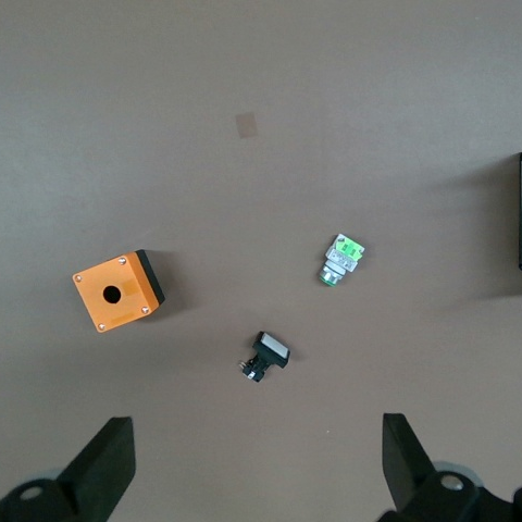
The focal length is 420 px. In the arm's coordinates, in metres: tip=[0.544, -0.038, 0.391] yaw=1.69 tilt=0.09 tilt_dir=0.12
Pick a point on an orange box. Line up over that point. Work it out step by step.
Orange box: at (117, 290)
Spot straight below the gripper: (279, 260)
Offset right in the picture: about -0.189 m
Offset up in the picture: about -0.022 m
Picture right, in the arm's axes = (cos(yaw), sin(yaw)) = (cos(1.69), sin(1.69)) = (-0.119, 0.993)
Picture up, in the arm's axes = (-sin(yaw), cos(yaw)) = (-0.993, -0.119)
Move = offset right * picture right + offset up * picture up = -0.189 * (-0.119, 0.993) + (-0.022) * (-0.993, -0.119) = (0.044, -0.185) m
New position = tip + move = (0.544, -0.038) + (0.044, -0.185) = (0.588, -0.223) m
Length of the move = sqrt(0.044^2 + (-0.185)^2) = 0.190 m
Already lined up (within 0.02 m)? 0.190 >= 0.02, so no
